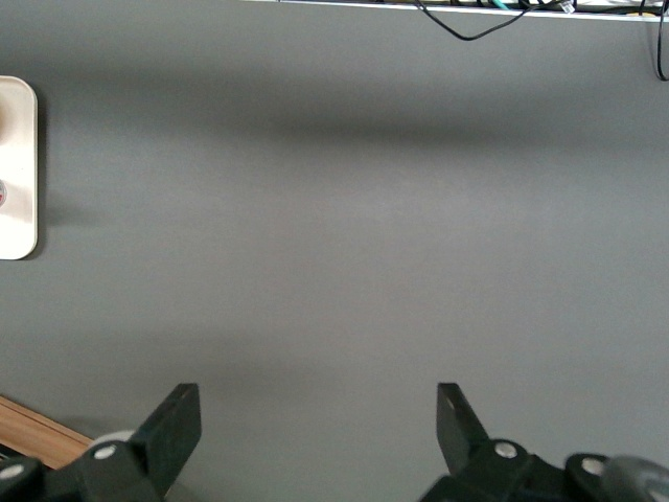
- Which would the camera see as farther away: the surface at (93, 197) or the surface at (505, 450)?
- Looks like the surface at (93, 197).
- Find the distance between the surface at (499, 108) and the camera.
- I'd estimate 23.7 in.
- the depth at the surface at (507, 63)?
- Close to 23.5 in.
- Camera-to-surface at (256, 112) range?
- Roughly 23.3 in from the viewpoint.
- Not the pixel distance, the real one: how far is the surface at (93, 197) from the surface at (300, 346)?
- It comes to 14.5 in.
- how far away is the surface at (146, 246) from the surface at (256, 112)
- About 9.8 in.
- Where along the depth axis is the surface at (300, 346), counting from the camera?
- Depth: 24.6 in.
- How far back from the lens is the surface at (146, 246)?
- Maybe 23.7 in.
